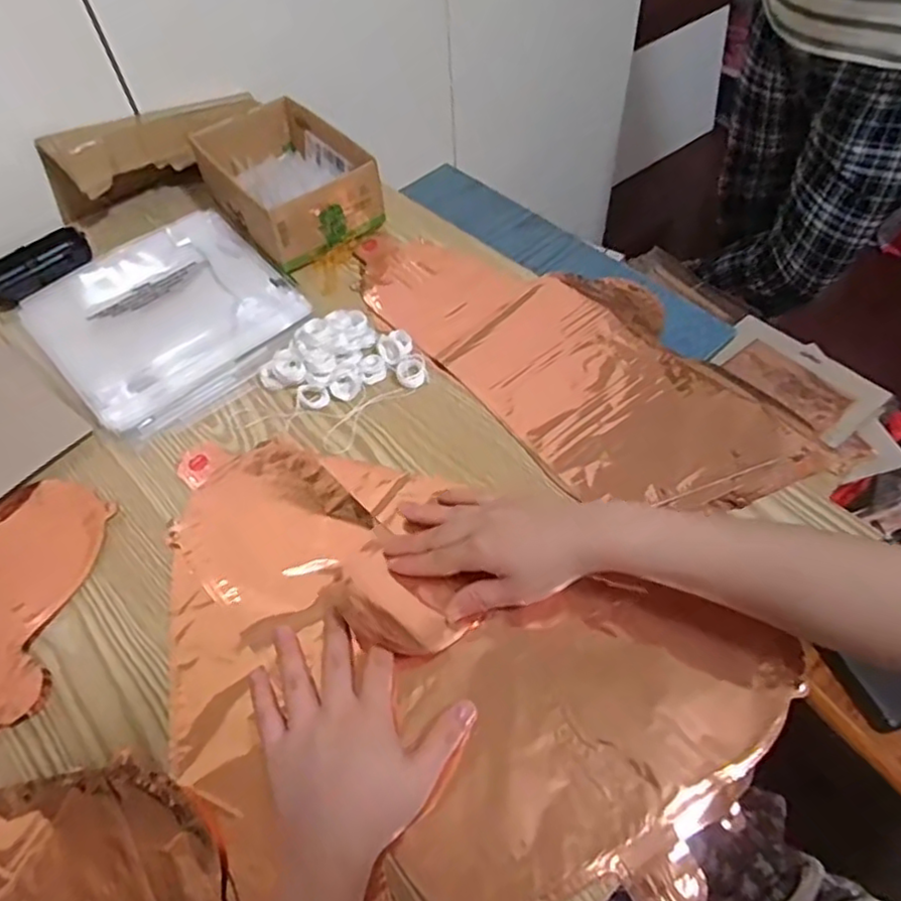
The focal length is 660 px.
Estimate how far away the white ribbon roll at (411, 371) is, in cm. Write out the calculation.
Edge pixels: (413, 353), (413, 389)
Actual span ≈ 3.1 cm
Span in pixels = 389 - 353 = 36 px
Distance from the camera = focal length * actual span / span in pixels = 660 * 3.1 / 36 = 56.8 cm
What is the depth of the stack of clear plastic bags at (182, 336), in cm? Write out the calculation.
Edge pixels: (67, 383), (272, 266)
Actual span ≈ 22.4 cm
Span in pixels = sqrt((272 - 67)^2 + (383 - 266)^2) = 236 px
Distance from the camera = focal length * actual span / span in pixels = 660 * 22.4 / 236 = 62.6 cm
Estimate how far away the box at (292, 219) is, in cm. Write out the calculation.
Edge pixels: (256, 107), (329, 251)
Actual span ≈ 16.9 cm
Span in pixels = sqrt((329 - 256)^2 + (251 - 107)^2) = 161 px
Distance from the camera = focal length * actual span / span in pixels = 660 * 16.9 / 161 = 69.3 cm
